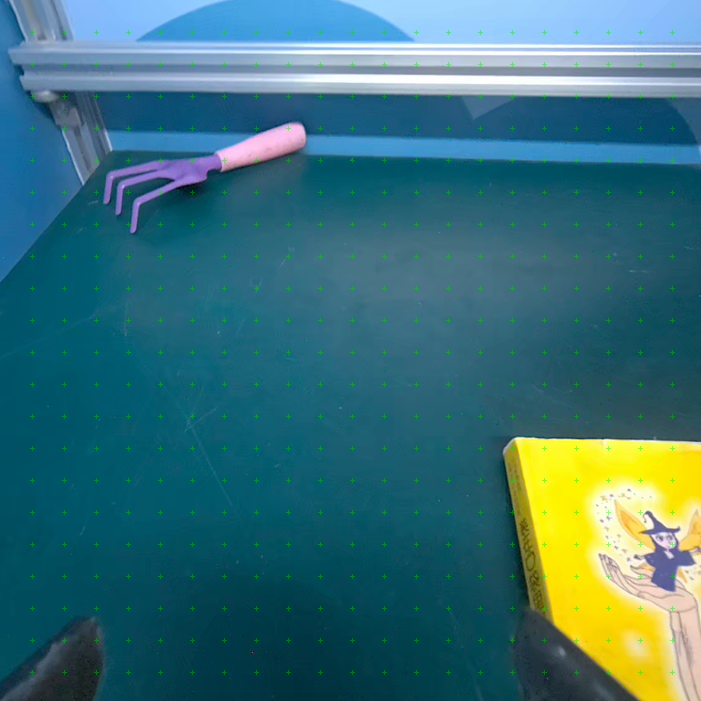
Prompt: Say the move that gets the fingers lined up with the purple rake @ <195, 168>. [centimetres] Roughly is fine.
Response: left 10, up 6

